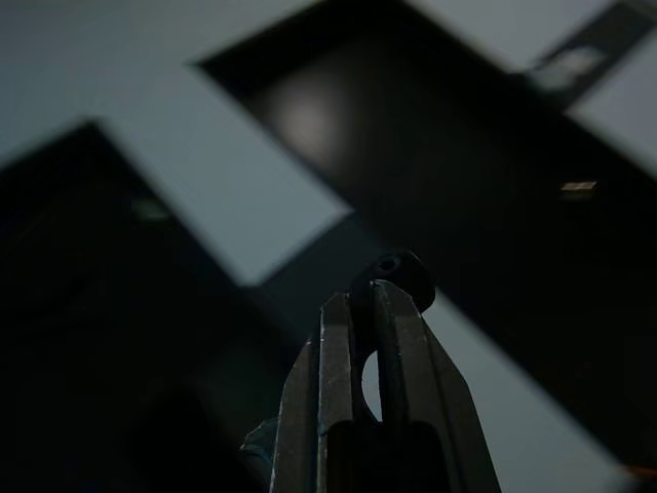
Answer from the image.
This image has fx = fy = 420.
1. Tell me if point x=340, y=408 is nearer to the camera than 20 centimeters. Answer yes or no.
Yes
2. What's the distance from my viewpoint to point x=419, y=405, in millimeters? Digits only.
73
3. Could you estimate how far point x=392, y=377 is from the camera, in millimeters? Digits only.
79
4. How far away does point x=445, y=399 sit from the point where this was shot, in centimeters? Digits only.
7.5
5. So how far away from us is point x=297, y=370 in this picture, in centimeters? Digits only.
8.5
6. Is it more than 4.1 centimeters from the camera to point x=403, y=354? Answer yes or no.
Yes
